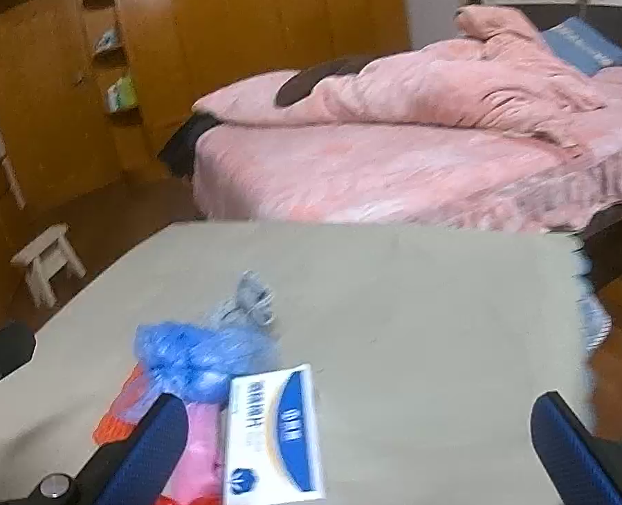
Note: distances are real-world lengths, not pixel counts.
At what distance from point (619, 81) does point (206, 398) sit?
1987 millimetres

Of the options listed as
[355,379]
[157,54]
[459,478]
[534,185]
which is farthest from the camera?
[157,54]

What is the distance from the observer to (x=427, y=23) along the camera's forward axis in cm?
305.4

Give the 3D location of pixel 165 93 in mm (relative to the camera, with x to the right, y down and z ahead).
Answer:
(-1090, -1171, 2841)

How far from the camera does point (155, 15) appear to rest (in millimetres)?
2564

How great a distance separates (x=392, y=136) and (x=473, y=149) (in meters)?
0.23

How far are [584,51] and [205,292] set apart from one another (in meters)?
2.10

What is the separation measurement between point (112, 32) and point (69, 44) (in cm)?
54.6

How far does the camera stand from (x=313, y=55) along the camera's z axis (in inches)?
123.46

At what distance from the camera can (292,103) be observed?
135.6 cm

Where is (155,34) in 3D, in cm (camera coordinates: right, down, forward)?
(-115.4, -156.7, 263.1)

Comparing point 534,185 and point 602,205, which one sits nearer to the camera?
point 534,185

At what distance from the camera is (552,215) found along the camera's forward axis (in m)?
0.83

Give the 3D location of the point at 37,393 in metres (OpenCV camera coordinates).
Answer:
(-0.287, 0.137, 0.353)

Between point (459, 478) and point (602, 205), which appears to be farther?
point (602, 205)

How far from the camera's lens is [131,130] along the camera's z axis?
9.945 ft

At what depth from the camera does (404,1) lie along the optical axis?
3168 mm

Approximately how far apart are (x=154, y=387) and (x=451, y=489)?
0.21 m

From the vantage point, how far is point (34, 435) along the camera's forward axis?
0.991ft

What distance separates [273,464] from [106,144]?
3656mm

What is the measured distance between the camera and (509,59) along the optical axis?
1.19 meters

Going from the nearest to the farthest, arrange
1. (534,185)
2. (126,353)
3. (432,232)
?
(126,353), (432,232), (534,185)

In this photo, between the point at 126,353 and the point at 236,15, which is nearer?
the point at 126,353
